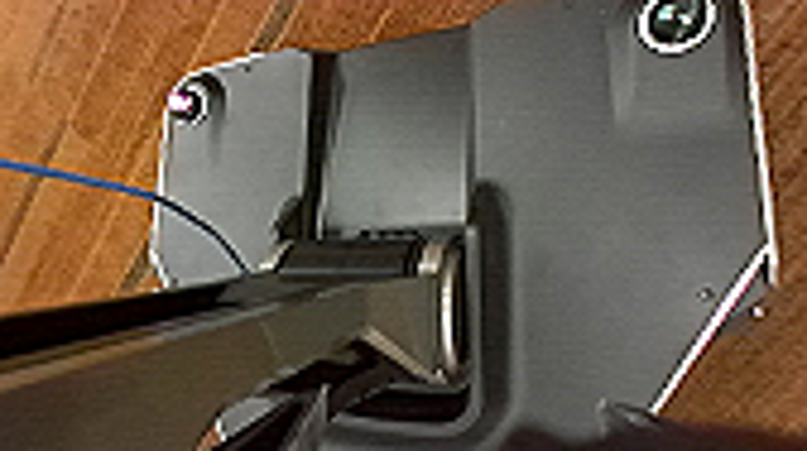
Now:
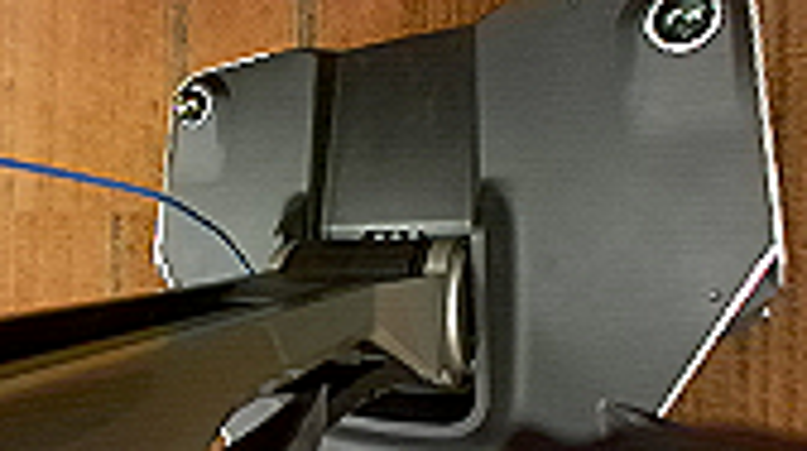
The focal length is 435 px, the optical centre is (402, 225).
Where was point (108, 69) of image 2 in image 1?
out of view
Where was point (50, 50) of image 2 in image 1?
out of view
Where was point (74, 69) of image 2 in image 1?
out of view
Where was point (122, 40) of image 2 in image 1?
out of view
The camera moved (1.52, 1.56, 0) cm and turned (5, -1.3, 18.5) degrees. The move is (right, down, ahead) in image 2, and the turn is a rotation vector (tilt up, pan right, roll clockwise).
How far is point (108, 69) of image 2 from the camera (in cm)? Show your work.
Match in image 1: out of view, so can't triangulate
Depth ≈ 102.9 cm
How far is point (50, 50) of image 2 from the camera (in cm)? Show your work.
Match in image 1: out of view, so can't triangulate
Depth ≈ 111.4 cm
